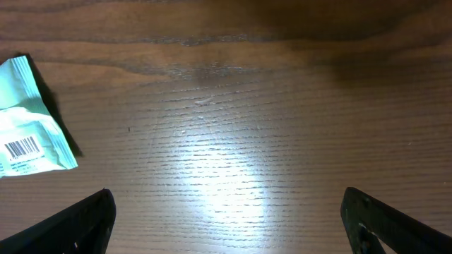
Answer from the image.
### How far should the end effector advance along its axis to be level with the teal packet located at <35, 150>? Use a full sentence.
Moving straight along its axis, the tool tip reaches the level of the teal packet located at <35, 150> after 7.2 cm.

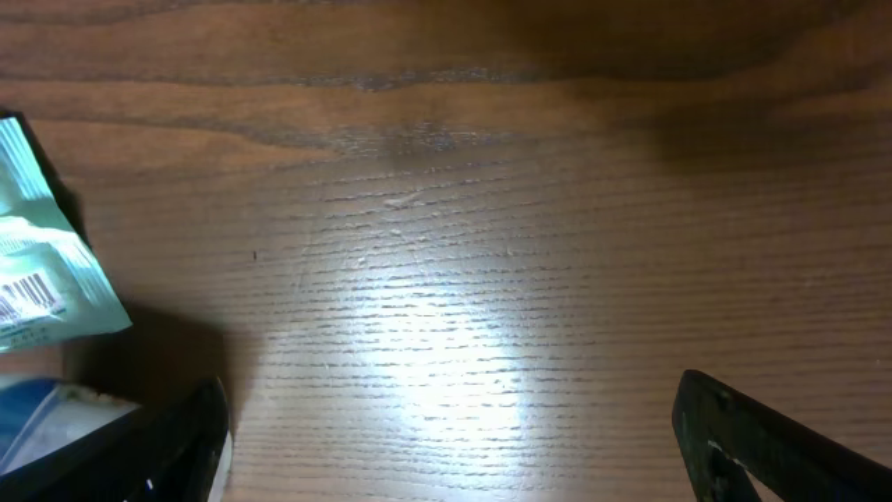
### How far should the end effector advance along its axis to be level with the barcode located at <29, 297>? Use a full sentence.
Moving straight along its axis, the tool tip reaches the level of the barcode located at <29, 297> after 7.2 cm.

